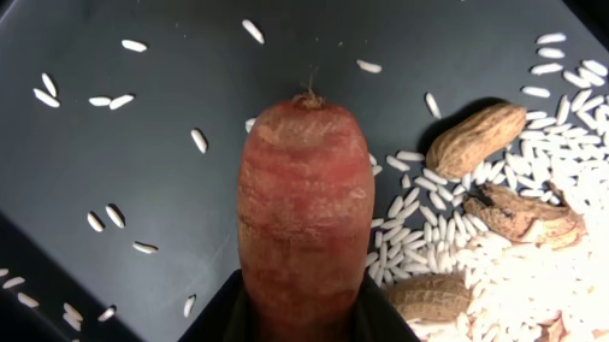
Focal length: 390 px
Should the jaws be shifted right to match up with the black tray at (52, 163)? No.
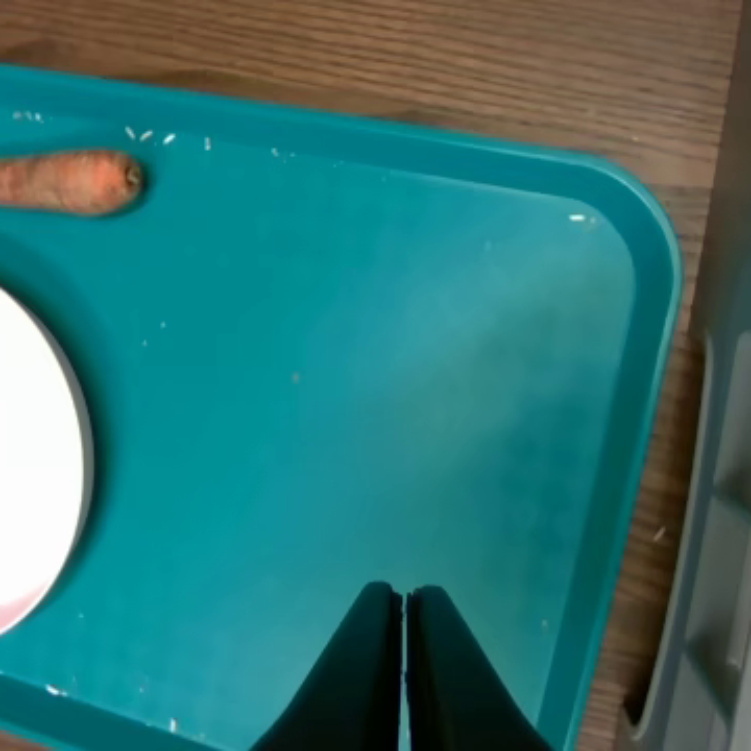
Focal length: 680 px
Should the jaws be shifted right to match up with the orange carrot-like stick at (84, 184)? No.
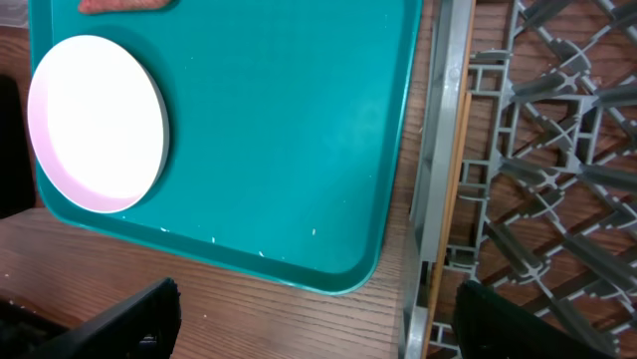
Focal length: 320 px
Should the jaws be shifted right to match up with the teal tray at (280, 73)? No.
